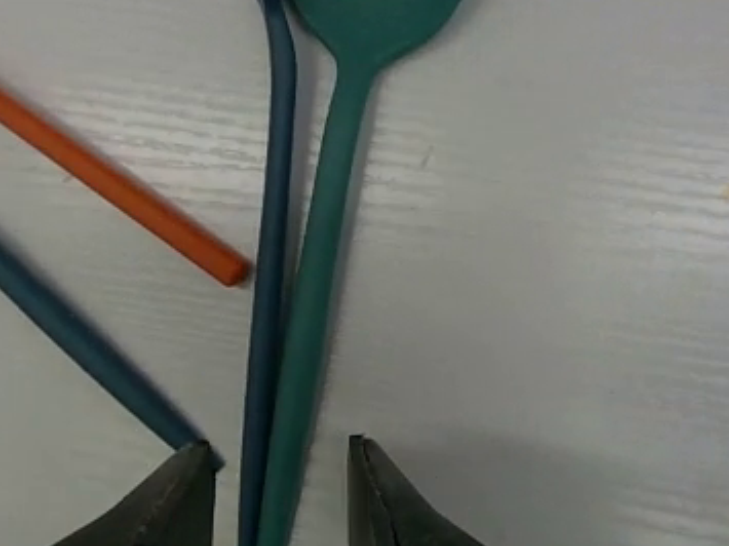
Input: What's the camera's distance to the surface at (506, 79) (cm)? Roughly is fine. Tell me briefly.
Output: From where the picture was taken, the surface at (506, 79) is about 17 centimetres away.
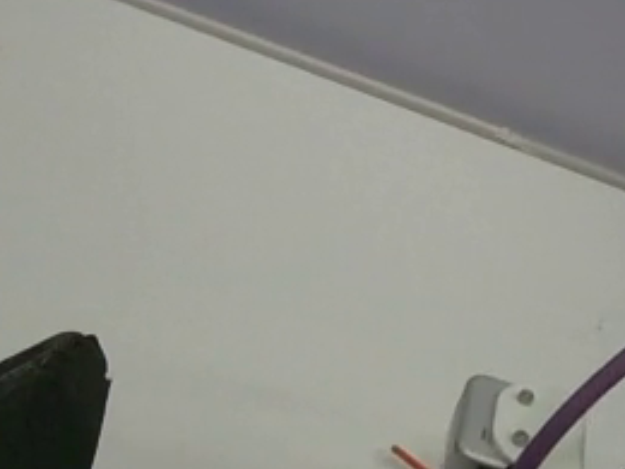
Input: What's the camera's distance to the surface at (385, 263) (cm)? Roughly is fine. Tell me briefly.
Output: From where the picture was taken, the surface at (385, 263) is about 66 centimetres away.
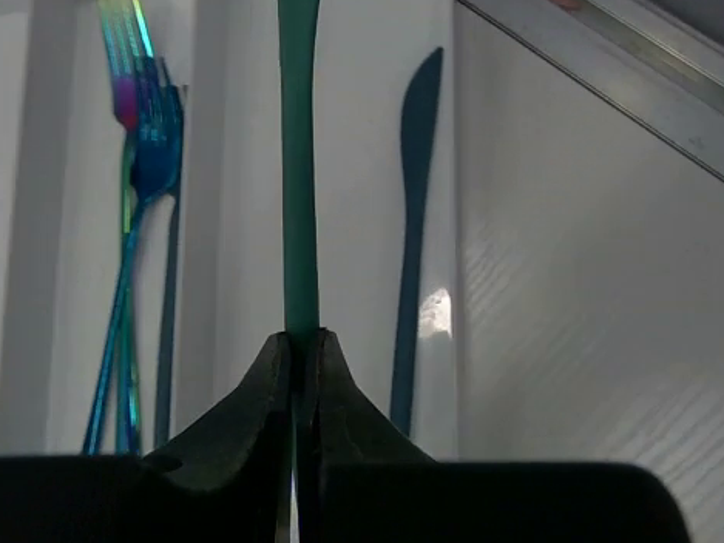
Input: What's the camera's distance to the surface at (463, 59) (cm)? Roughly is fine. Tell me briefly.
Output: From where the picture was taken, the surface at (463, 59) is about 25 centimetres away.
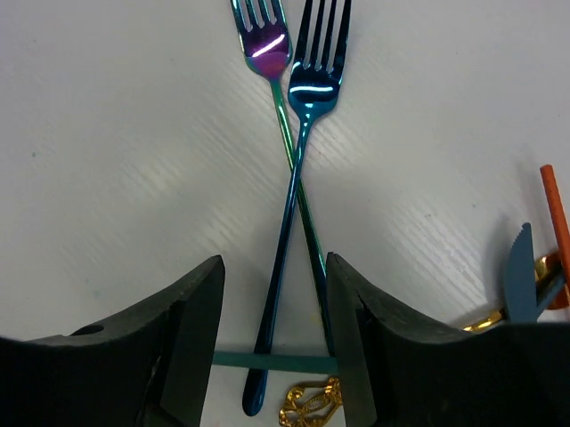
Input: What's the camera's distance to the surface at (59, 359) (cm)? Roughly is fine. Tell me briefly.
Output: From where the picture was taken, the surface at (59, 359) is about 4 centimetres away.
